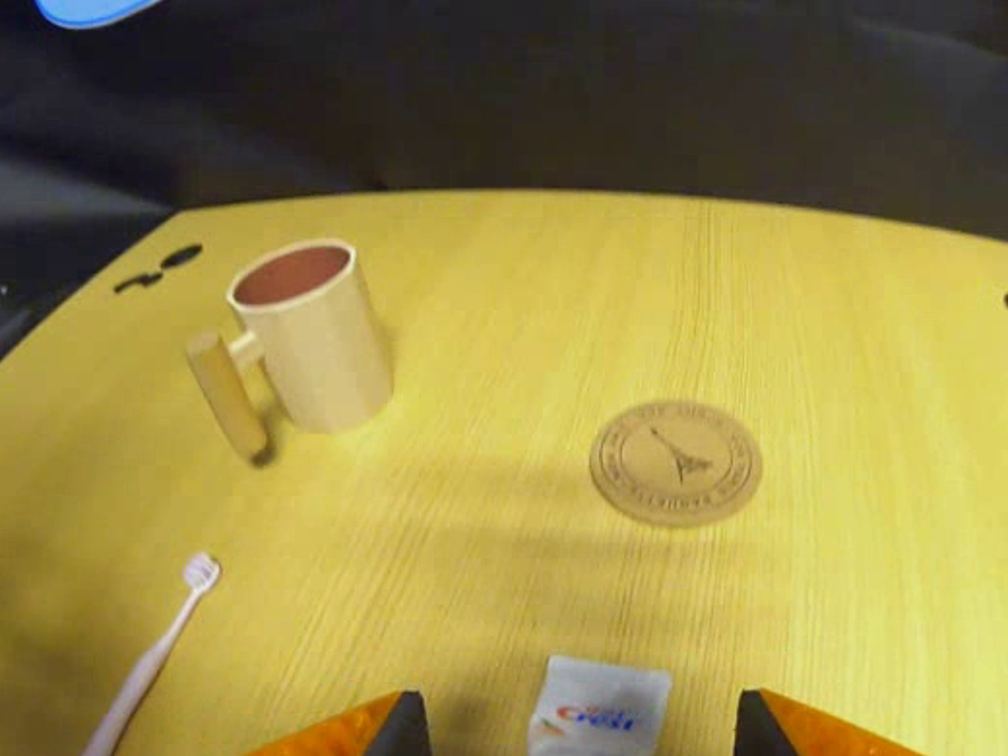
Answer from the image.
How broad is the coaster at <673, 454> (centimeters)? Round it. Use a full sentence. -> In reality, the coaster at <673, 454> is 9 cm wide.
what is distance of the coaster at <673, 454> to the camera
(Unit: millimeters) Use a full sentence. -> Looking through the camera, the coaster at <673, 454> is about 321 mm away.
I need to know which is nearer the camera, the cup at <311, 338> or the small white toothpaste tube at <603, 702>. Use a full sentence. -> In the depth comparison of the cup at <311, 338> and the small white toothpaste tube at <603, 702>, the closer one is the small white toothpaste tube.
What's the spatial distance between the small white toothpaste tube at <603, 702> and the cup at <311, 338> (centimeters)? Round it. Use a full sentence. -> The distance separating the small white toothpaste tube at <603, 702> and the cup at <311, 338> is roughly 24 cm.
